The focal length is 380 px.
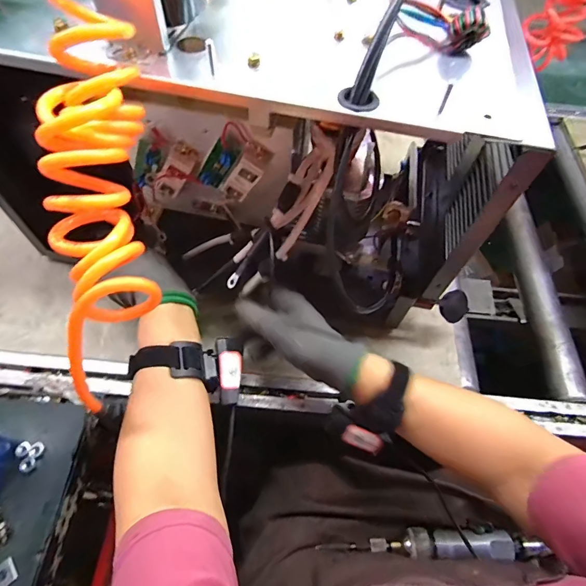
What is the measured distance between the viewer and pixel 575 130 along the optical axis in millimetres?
746

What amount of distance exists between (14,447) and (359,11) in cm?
53.1

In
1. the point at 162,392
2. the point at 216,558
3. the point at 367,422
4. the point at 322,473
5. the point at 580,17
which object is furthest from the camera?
the point at 580,17

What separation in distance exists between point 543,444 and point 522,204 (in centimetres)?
46.4

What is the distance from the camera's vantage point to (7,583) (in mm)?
340

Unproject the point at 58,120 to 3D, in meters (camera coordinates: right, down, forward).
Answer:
(-0.136, -0.100, 0.218)

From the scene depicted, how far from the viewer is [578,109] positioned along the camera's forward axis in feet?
2.549

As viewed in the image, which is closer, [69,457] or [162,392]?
[162,392]

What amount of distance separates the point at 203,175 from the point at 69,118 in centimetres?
19.0

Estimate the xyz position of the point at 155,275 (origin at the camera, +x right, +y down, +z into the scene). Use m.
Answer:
(-0.141, -0.018, 0.386)

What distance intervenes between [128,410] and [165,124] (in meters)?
0.281

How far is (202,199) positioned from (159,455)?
0.948 ft

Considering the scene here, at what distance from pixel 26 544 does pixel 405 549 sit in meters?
0.418

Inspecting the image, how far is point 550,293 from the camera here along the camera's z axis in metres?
0.560

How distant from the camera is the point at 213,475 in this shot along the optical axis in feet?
1.056

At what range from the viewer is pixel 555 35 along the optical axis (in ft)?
2.072

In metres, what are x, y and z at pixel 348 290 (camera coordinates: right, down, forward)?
(0.078, -0.004, 0.528)

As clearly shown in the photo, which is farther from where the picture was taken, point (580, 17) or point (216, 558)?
point (580, 17)

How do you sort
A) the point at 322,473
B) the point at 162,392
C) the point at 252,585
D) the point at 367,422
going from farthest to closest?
1. the point at 322,473
2. the point at 252,585
3. the point at 367,422
4. the point at 162,392

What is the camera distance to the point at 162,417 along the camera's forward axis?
1.031ft

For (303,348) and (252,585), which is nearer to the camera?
(303,348)

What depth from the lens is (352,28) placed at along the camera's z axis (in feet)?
1.030

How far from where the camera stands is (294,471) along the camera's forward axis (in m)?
0.526
